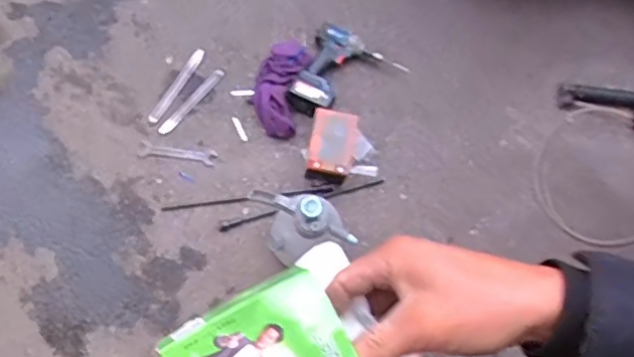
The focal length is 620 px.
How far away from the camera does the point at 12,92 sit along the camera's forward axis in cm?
148.7

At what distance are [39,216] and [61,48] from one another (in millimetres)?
437

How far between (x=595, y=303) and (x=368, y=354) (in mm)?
131

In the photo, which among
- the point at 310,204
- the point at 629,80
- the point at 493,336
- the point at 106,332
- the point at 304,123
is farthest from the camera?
the point at 629,80

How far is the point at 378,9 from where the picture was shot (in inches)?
64.79

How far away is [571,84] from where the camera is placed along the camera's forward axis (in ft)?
5.569

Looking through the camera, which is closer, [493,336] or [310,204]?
[493,336]

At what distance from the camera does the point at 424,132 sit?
1.577 meters

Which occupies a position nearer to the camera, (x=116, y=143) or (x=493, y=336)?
(x=493, y=336)

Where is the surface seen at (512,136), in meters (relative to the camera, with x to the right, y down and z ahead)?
(0.496, -0.110, 1.635)

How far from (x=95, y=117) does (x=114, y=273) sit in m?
0.392

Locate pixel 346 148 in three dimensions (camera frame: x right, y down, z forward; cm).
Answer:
(7.2, -7.6, 155.0)

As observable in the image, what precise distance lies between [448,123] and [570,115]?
32.9 centimetres

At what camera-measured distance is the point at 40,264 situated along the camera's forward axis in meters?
1.395

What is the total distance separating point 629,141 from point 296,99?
0.854 meters

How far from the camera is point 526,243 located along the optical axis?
5.075 ft

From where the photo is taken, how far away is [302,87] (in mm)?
1511

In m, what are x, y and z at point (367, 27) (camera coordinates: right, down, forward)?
(0.132, -0.398, 1.626)

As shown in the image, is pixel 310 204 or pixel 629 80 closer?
pixel 310 204

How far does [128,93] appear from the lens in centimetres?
152.6

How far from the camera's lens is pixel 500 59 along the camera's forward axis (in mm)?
1704

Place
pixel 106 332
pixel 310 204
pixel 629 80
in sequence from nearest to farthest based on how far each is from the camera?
pixel 310 204 → pixel 106 332 → pixel 629 80

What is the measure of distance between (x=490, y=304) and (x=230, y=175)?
1.163 m
